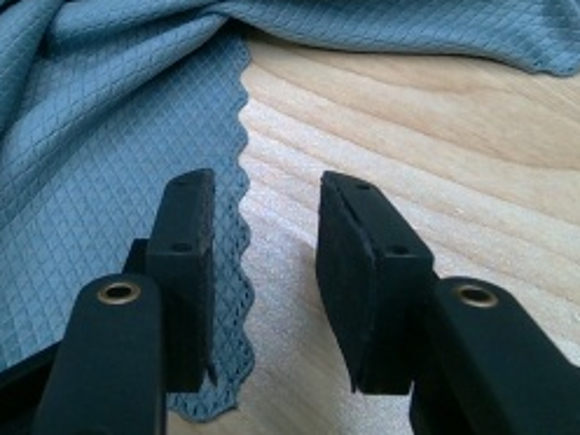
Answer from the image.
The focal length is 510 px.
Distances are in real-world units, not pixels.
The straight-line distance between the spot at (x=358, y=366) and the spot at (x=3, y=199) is 7.5 centimeters.
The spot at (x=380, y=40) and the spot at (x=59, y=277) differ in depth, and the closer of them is the spot at (x=59, y=277).
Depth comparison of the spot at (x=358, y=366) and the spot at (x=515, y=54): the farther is the spot at (x=515, y=54).
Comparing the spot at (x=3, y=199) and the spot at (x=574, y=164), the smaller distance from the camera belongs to the spot at (x=3, y=199).
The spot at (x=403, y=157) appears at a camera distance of 12.9 centimeters.
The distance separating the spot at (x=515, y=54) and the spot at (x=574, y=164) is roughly 3.5 centimeters.
